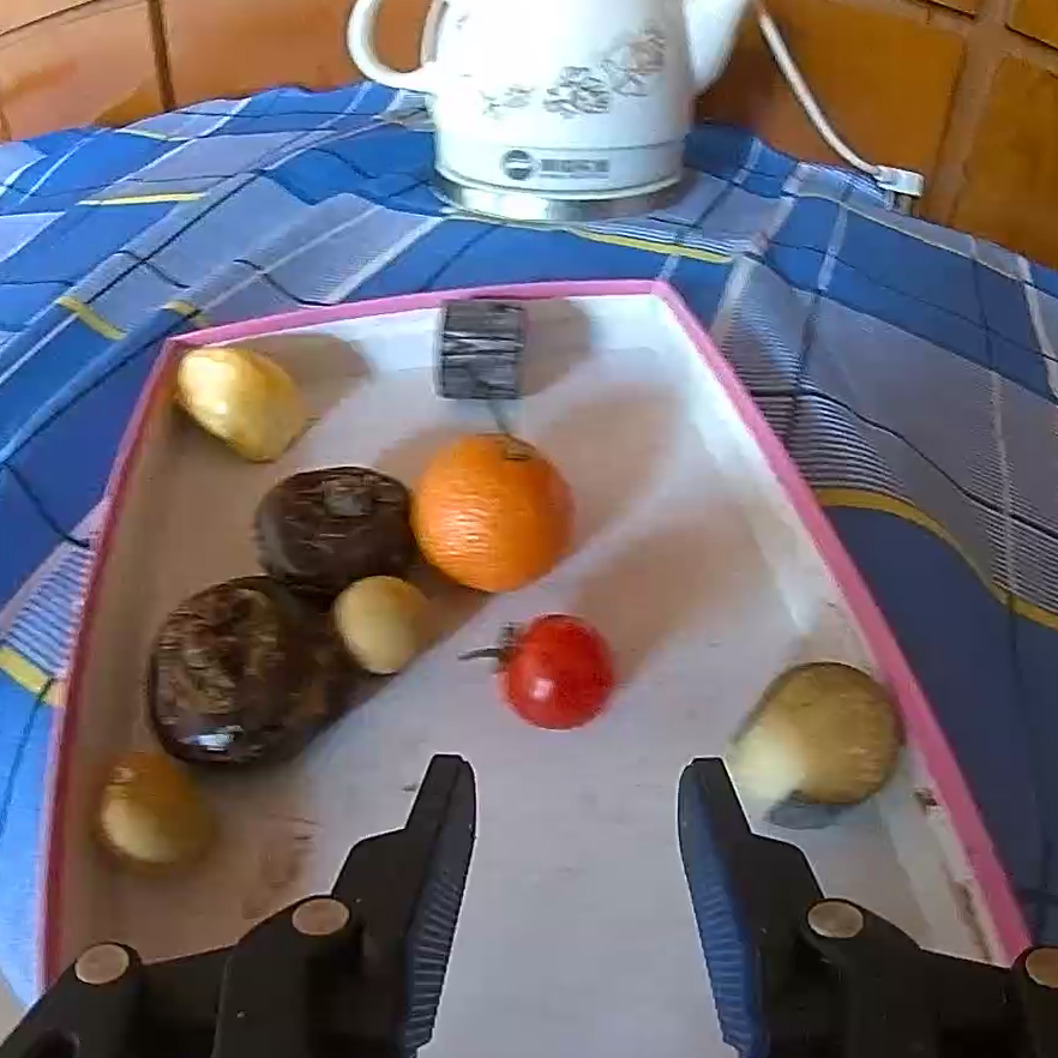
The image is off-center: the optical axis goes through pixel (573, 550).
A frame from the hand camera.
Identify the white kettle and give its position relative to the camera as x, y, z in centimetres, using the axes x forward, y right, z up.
[30.5, -0.3, 25.9]

